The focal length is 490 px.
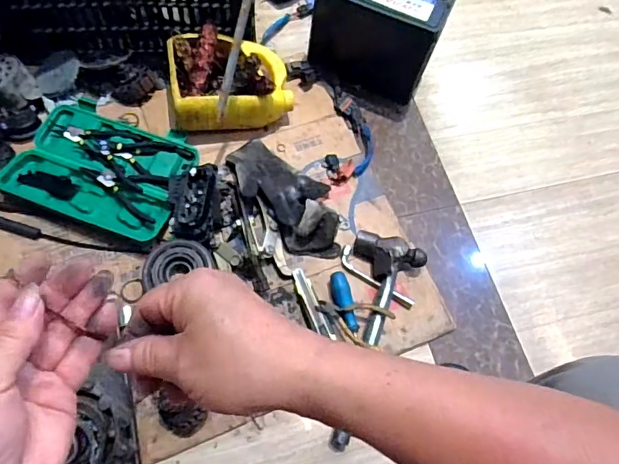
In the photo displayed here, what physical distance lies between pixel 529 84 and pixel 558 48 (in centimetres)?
10.9

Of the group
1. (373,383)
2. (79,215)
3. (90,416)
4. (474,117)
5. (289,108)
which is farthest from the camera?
(474,117)

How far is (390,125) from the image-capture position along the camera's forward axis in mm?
972

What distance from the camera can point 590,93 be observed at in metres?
1.059

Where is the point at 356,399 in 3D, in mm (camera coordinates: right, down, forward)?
(23, 84, 251)

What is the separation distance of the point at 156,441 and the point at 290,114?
61.0 cm

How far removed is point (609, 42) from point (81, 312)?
4.156ft

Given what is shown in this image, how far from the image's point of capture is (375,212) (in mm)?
889

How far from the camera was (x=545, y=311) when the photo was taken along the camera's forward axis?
34.12 inches

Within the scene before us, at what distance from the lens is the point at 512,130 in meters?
1.005

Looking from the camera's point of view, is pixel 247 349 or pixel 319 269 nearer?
pixel 247 349

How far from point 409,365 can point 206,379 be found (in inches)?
4.18

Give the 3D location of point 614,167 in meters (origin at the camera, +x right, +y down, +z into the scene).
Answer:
(0.597, -0.129, 0.979)

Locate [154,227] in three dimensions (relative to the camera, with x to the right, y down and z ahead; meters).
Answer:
(-0.258, -0.008, 0.804)

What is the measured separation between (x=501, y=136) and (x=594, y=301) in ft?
1.146

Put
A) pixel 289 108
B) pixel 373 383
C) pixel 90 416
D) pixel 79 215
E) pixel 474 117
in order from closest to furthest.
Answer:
pixel 373 383
pixel 90 416
pixel 79 215
pixel 289 108
pixel 474 117

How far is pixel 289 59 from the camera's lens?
101.3cm

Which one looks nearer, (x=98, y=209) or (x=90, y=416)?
(x=90, y=416)

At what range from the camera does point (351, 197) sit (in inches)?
35.13

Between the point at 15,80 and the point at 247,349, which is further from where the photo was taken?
the point at 15,80

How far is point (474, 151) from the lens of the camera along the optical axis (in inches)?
38.19

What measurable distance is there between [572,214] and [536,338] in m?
0.270

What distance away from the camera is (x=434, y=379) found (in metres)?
0.254
